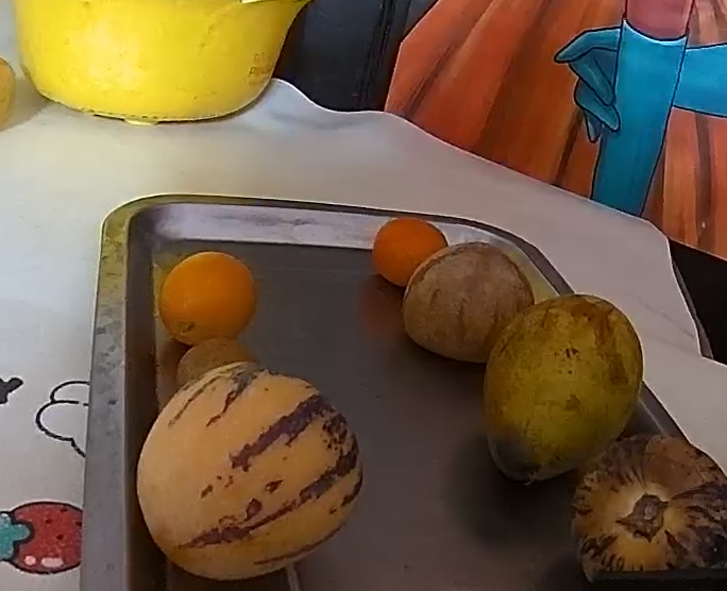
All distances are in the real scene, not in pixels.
(1) What's the distance between the spot at 590,106 and the spot at 677,297?
Solution: About 42 centimetres.
(2) Now find how far the spot at 697,52 is from the spot at 525,513.
Solution: About 71 centimetres.
(3) camera to the spot at 563,485 distance pls
Solution: About 25 centimetres.
(4) Measure how far the spot at 158,66 and the spot at 594,57 are from each other.
Solution: About 52 centimetres.
